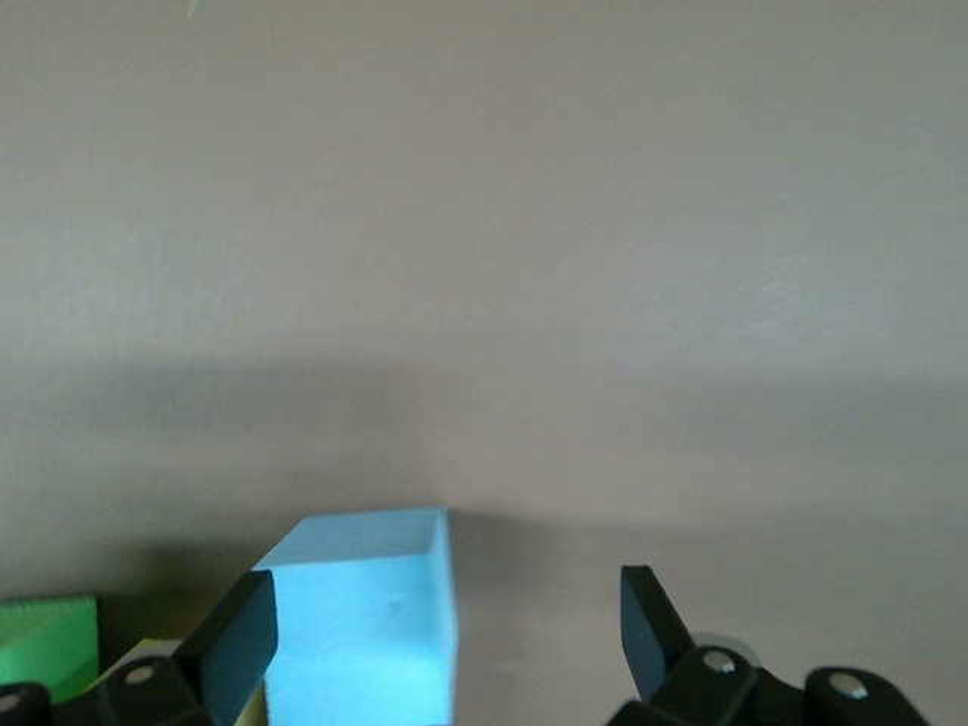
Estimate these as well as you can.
Left or right: which lateral move takes the gripper toward the green block at pixel (49, 636)? Answer: left
Which way across the photo must the light blue block at pixel (365, 583) be dragged so that it reaches the green block at pixel (49, 636)? Answer right or left. Answer: left
Based on this camera view, which vertical direction (up or down) moves the gripper toward the light blue block at pixel (365, 583)? Answer: down
Avoiding the green block at pixel (49, 636): gripper up or down in frame? Answer: up
